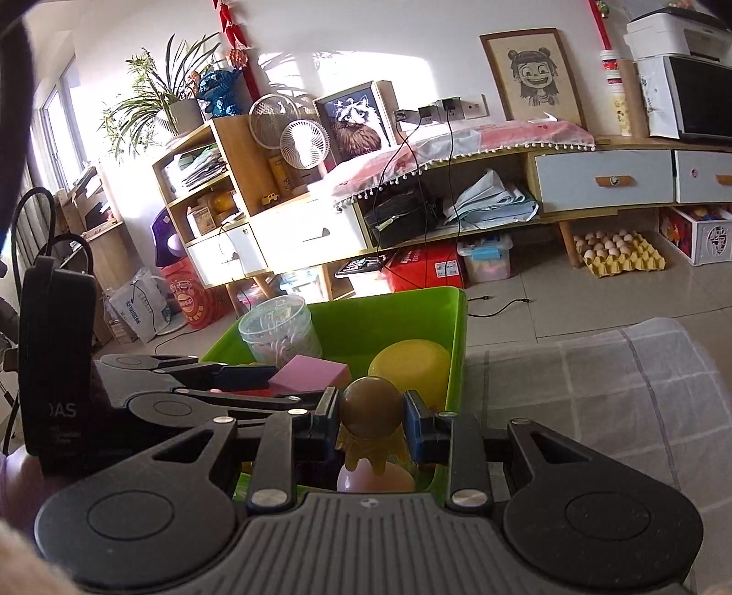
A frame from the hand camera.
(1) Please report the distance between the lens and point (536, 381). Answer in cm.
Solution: Its depth is about 24.9cm.
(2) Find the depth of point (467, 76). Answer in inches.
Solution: Somewhere near 36.0in.
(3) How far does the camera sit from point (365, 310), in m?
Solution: Maybe 0.325m.
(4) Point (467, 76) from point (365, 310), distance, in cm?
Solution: Around 106.2cm, point to point.
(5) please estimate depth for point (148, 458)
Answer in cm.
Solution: Depth: 6.1cm.
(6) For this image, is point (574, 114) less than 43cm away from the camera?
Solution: no
